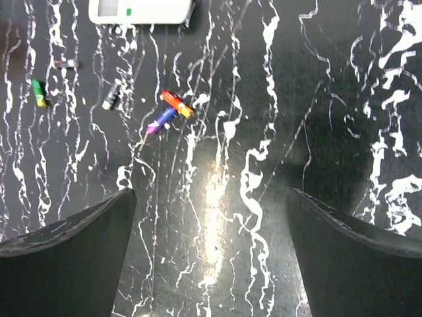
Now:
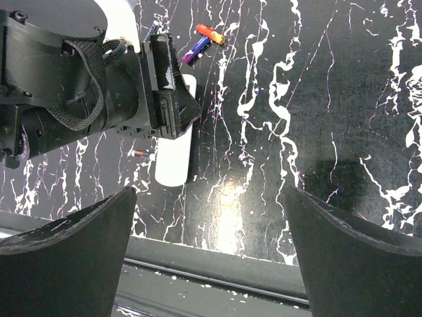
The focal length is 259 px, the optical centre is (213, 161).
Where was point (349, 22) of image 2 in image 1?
[329, 117]
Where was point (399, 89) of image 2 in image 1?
[377, 202]
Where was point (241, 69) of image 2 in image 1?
[211, 149]
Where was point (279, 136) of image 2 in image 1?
[250, 231]
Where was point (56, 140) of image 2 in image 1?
moved
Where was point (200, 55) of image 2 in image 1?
[167, 125]
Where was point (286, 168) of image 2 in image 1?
[256, 266]
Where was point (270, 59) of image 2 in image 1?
[242, 144]
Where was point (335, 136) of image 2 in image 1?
hidden
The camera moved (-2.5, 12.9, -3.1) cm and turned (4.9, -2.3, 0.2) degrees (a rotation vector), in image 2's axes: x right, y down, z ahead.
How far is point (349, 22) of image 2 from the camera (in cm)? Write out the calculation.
Same point in image 1: (329, 117)
Lens distortion: small
With the camera's turn undone = (329, 117) rotated by (-4.9, 2.3, -0.2) degrees = (340, 138)
Disparity in y = 138 − 22 = 116 px
Pixels from centre = 138 − 161 = -23 px
Depth = (focal length × move down − pixels from centre × move ahead) ÷ disparity = (259 × 12.9 − (-23) × (-3.1)) ÷ 116 = (3341.1 − 71.3) ÷ 116 = 3269.8 ÷ 116 = 28.2 cm
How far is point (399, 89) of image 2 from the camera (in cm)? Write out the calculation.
Same point in image 1: (377, 202)
Lens distortion: small
With the camera's turn undone = (377, 202) rotated by (-4.9, 2.3, -0.2) degrees = (395, 226)
Disparity in y = 226 − 89 = 137 px
Pixels from centre = 226 − 161 = 65 px
Depth = (focal length × move down − pixels from centre × move ahead) ÷ disparity = (259 × 12.9 − 65 × (-3.1)) ÷ 137 = (3341.1 − (-201.5)) ÷ 137 = 3542.6 ÷ 137 = 25.9 cm
